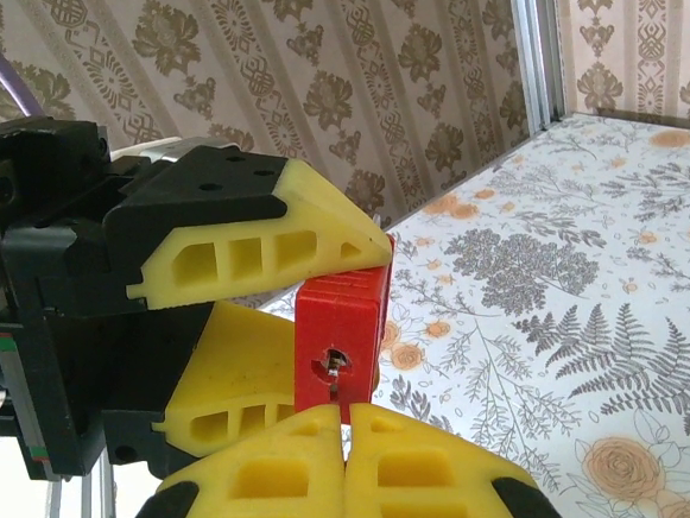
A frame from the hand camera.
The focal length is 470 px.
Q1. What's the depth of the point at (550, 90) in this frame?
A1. 68 centimeters.

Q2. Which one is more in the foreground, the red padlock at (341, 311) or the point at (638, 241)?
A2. The red padlock at (341, 311), I think.

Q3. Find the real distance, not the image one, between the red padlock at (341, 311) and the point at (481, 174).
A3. Just about 54 centimeters.

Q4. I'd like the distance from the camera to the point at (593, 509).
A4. Estimated at 27 centimeters.

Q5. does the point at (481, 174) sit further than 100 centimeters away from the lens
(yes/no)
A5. No

